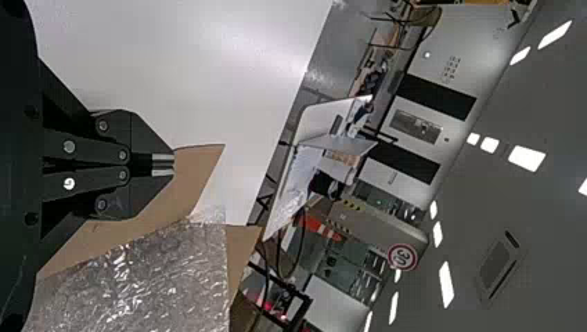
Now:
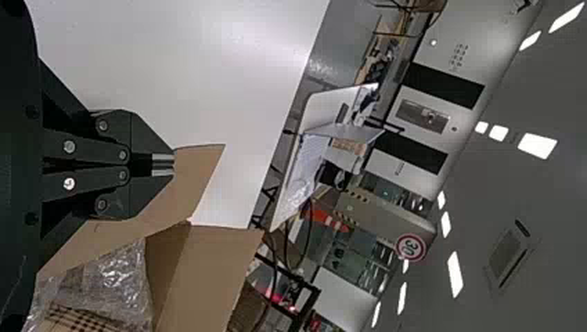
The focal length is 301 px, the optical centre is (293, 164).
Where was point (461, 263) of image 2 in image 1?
[452, 273]
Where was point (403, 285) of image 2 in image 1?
[395, 295]
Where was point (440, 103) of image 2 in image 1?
[434, 114]
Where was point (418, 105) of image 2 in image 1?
[412, 116]
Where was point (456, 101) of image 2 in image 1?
[448, 112]
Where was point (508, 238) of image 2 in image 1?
[498, 249]
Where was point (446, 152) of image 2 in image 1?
[439, 163]
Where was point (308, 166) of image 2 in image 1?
[301, 176]
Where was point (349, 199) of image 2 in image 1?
[342, 208]
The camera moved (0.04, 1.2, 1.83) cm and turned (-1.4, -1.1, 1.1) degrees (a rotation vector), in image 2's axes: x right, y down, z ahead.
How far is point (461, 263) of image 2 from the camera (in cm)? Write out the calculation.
Same point in image 1: (452, 273)
Lens distortion: small
Without the rotation = (452, 273) rotated by (1.4, 1.1, -1.1) degrees = (460, 263)
Disparity in x = 460 - 461 = -1 px, too small to triangulate
Depth ≈ 504.4 cm
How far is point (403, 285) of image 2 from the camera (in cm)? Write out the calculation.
Same point in image 1: (395, 295)
Lens distortion: small
Without the rotation = (395, 295) rotated by (1.4, 1.1, -1.1) degrees = (403, 285)
Disparity in x = 403 - 403 = 0 px, too small to triangulate
Depth ≈ 846.7 cm
